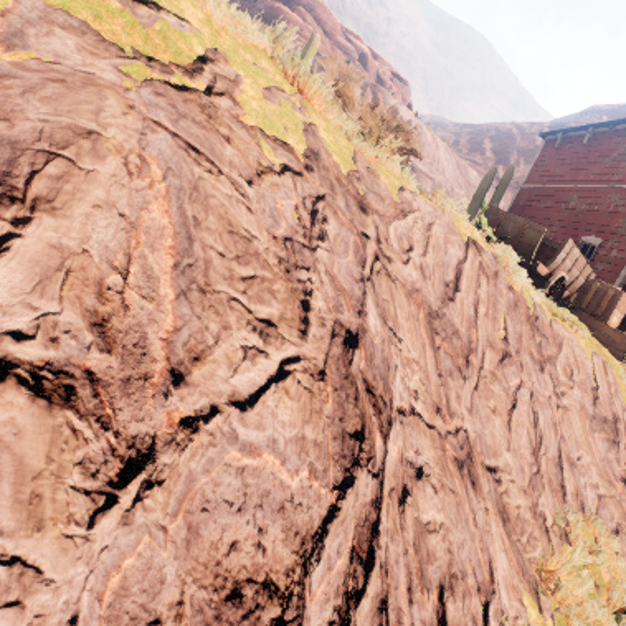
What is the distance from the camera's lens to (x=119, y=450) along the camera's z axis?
53.9 inches

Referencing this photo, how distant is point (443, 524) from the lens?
3021 mm

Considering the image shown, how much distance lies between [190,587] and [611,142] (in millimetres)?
18511

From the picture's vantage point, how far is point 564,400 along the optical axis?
17.9ft

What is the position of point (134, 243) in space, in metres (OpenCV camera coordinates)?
(-0.52, -0.20, 1.68)

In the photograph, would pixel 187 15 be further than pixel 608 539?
No

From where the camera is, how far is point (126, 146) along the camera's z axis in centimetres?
184

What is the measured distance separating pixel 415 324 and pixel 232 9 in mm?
2787

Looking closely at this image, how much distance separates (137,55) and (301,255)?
44.9 inches

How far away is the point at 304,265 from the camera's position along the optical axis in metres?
2.53

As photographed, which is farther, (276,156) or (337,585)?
(276,156)

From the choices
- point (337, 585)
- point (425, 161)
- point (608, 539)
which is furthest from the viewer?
point (425, 161)

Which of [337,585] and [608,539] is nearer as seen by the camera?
[337,585]

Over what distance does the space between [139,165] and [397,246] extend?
2.58 metres

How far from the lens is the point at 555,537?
4.05 meters

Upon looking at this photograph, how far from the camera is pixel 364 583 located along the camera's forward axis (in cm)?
201

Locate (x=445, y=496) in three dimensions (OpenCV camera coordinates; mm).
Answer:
(836, 1148, 3179)

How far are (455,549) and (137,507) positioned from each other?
7.42 ft

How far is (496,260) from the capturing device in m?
5.65

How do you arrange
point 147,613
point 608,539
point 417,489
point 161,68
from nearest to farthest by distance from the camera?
1. point 147,613
2. point 161,68
3. point 417,489
4. point 608,539

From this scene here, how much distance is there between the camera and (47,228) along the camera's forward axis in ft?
4.93

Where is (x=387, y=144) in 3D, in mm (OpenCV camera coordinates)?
(749, -1625, 5137)

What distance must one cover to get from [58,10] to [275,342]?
5.40 feet
